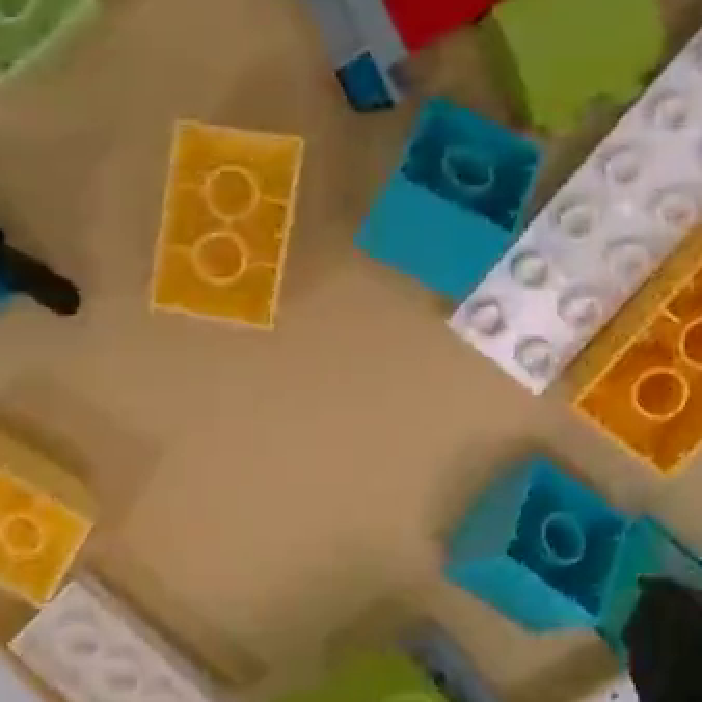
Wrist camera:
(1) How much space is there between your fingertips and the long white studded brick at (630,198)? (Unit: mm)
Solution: ~161 mm
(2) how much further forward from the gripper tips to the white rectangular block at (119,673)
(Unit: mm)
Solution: ~107 mm
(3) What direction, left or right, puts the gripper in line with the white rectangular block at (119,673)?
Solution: Left
